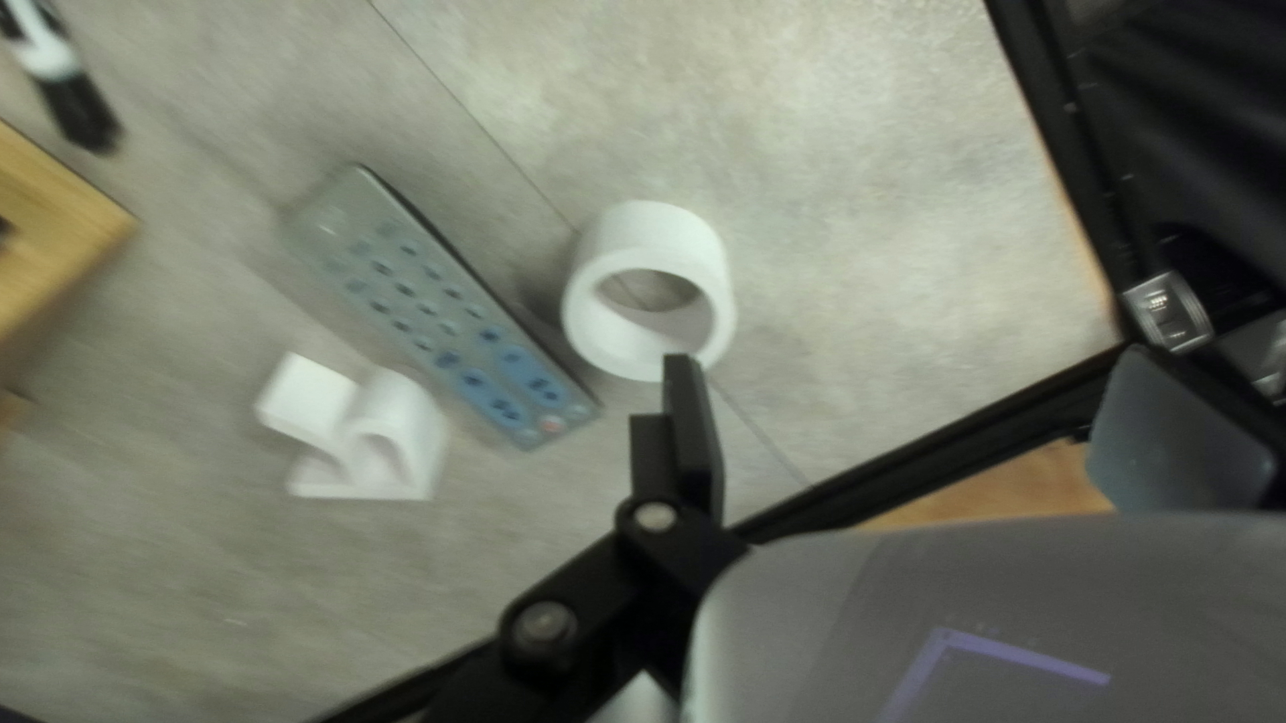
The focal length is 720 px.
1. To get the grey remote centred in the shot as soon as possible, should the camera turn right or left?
left
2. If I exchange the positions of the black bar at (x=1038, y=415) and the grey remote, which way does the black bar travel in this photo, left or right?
left
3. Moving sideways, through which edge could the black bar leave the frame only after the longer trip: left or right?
left
